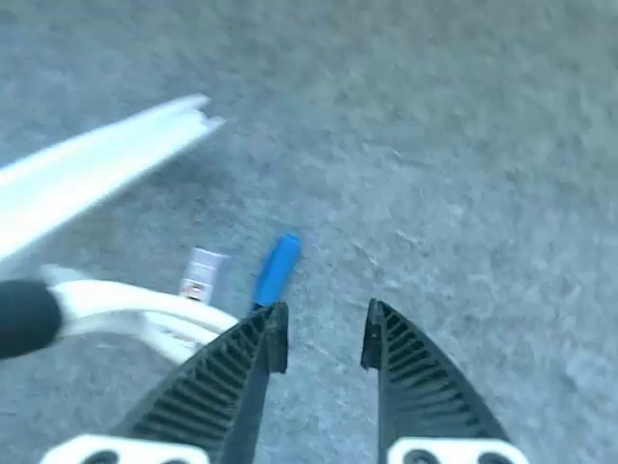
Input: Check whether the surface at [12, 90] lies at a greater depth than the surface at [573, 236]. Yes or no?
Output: Yes.
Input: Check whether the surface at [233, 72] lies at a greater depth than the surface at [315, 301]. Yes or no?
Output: Yes.
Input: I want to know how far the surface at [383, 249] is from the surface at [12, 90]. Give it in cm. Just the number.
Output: 29.2
